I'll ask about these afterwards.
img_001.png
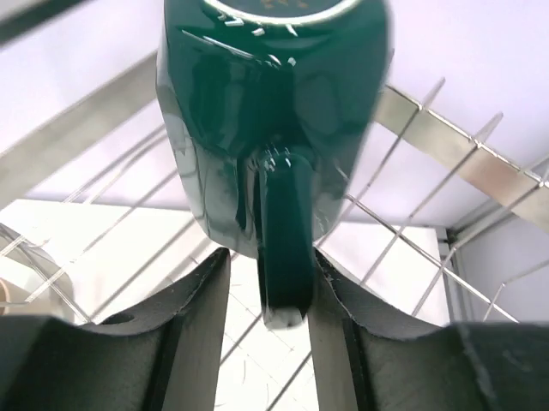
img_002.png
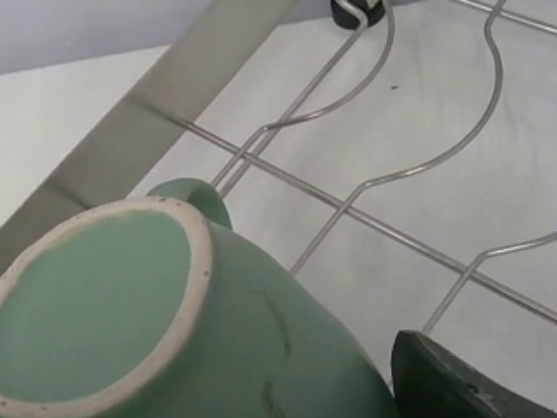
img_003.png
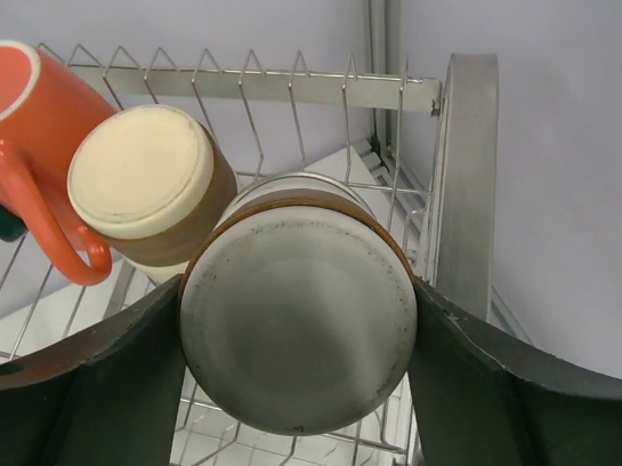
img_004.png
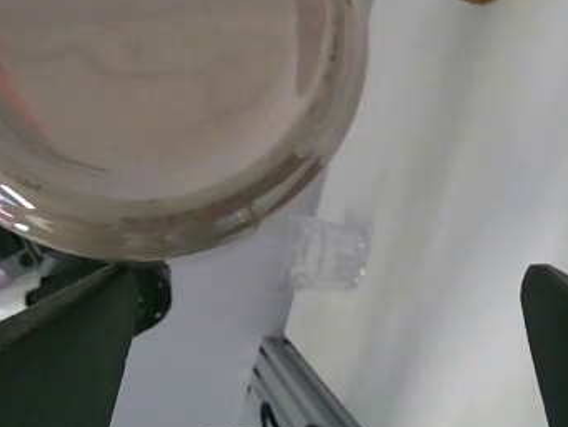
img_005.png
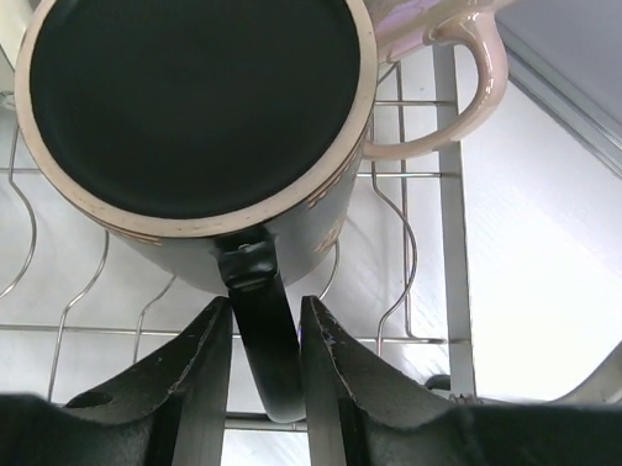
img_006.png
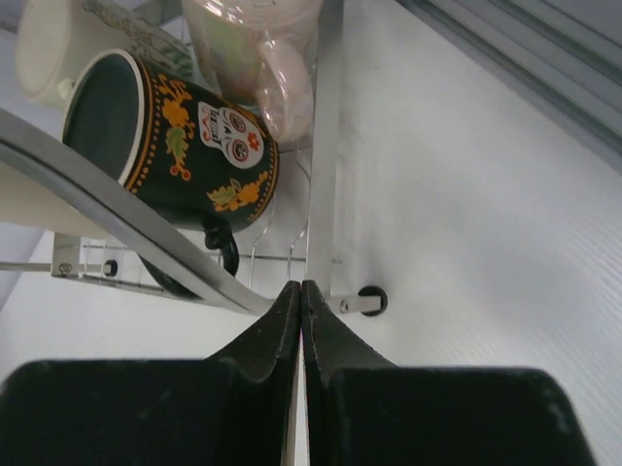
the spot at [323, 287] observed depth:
24.1 centimeters
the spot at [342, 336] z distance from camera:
9.0 centimeters
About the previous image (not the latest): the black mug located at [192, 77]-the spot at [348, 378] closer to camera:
The spot at [348, 378]
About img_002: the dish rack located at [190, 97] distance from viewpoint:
21.6 centimeters
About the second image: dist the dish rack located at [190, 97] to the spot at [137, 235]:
11.7 centimeters
